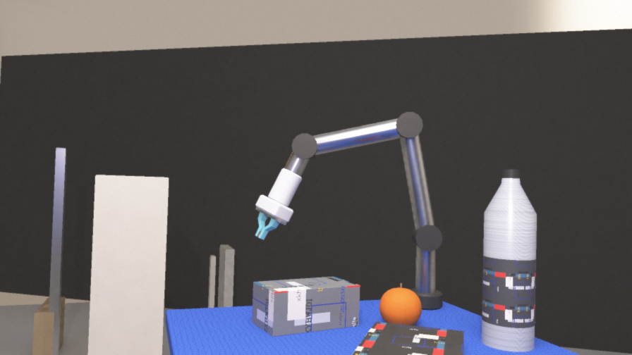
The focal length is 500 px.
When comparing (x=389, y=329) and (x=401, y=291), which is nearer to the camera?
(x=389, y=329)

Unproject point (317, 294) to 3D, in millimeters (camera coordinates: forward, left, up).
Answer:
(929, -2, -219)

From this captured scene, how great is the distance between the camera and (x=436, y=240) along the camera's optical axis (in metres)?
1.131

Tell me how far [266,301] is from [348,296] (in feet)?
0.529

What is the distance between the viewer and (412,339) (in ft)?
2.652

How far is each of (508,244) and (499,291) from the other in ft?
0.268

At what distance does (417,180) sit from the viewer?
1.146 metres

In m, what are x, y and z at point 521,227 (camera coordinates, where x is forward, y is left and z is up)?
(0.848, -0.350, -0.085)

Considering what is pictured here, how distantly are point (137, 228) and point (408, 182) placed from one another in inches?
49.13

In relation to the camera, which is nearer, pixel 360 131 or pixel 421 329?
pixel 421 329

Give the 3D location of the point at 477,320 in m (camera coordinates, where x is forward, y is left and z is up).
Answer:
(1.042, -0.338, -0.301)

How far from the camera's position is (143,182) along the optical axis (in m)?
1.986

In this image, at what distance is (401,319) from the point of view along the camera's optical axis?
937 millimetres

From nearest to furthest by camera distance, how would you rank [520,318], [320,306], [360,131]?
[520,318] → [320,306] → [360,131]

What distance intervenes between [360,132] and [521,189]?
409 millimetres

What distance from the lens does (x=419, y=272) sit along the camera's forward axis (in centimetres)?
114.8

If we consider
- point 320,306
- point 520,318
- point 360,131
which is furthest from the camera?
point 360,131

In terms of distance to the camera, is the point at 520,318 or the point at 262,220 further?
the point at 262,220

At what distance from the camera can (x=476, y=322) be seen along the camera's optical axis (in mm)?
1025

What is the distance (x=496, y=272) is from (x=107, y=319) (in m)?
1.604

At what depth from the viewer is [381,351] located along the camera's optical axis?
2.438 ft

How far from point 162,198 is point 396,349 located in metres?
1.465

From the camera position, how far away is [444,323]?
39.82 inches
